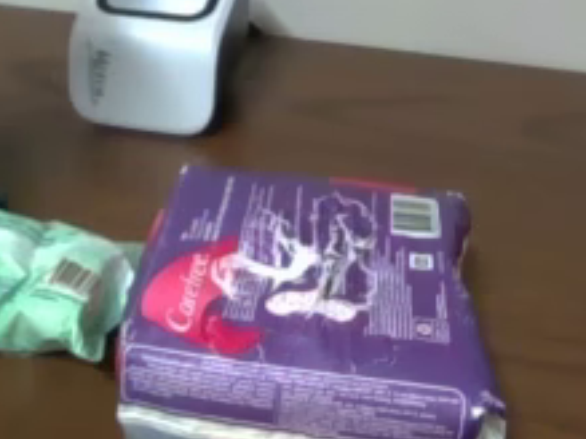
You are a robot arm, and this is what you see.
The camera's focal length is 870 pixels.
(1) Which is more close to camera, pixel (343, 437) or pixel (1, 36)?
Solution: pixel (343, 437)
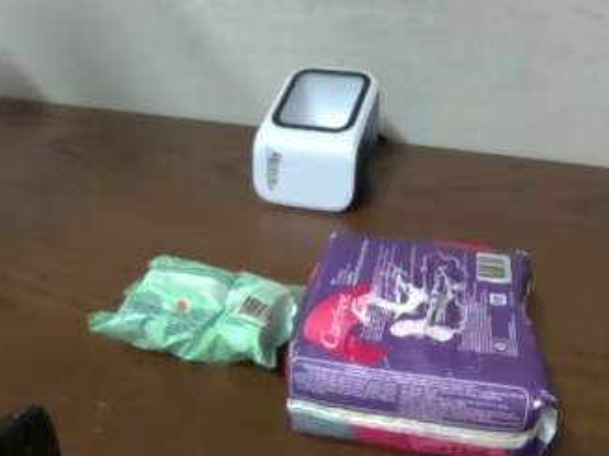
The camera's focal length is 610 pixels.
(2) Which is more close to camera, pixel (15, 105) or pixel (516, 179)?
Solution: pixel (516, 179)
